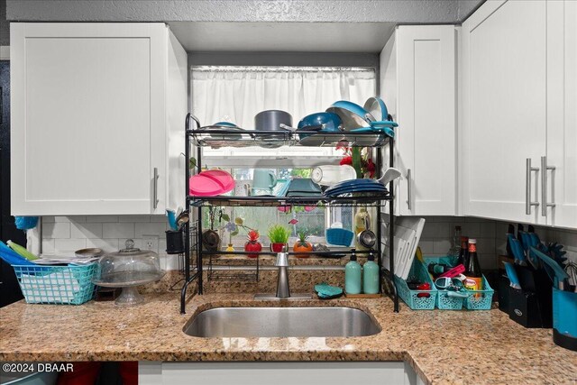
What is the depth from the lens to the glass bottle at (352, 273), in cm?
183.2
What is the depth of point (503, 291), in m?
1.590
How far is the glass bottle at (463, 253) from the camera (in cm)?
177.7
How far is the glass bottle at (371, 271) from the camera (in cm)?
182.9
